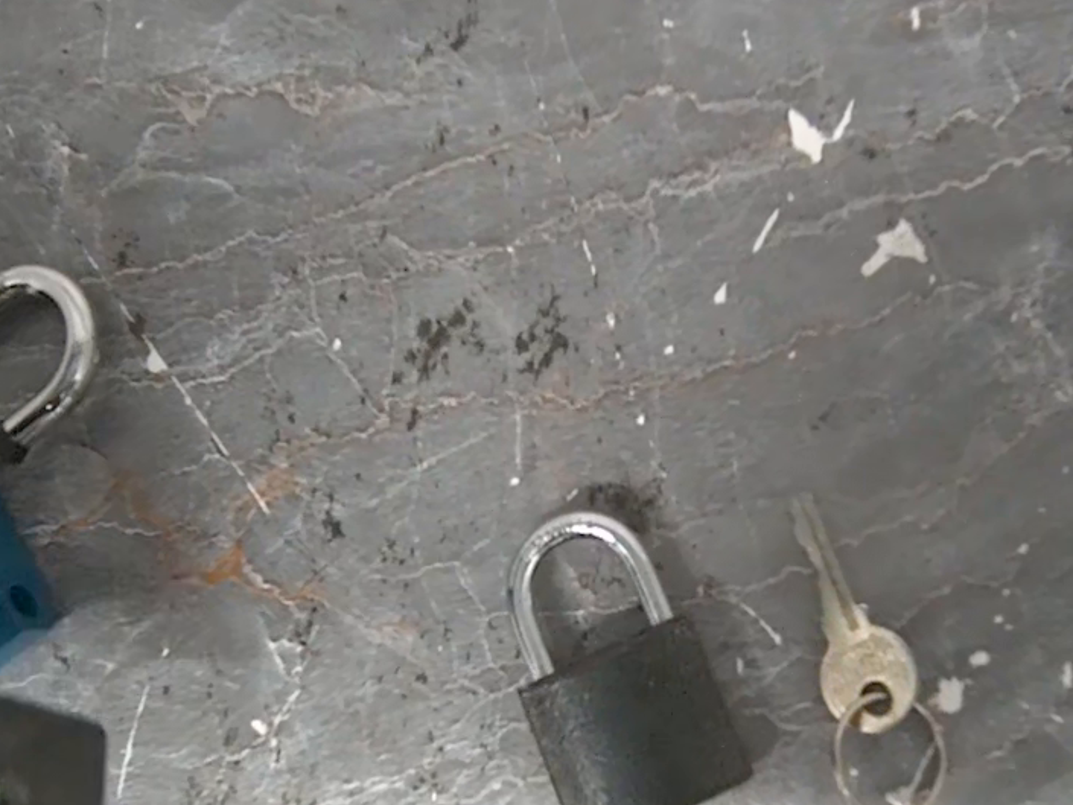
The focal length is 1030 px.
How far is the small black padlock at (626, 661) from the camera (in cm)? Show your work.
True size ≈ 3.1 cm
Edge pixels: (523, 704), (694, 634)
Size in pixels = √((694 − 523)² + (704 − 634)²) = 185 px
Depth = focal length × true size / size in pixels = 1030 × 3.1 / 185 = 17.3 cm
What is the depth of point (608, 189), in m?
0.186
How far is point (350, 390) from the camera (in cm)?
19.1
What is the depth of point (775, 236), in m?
0.182
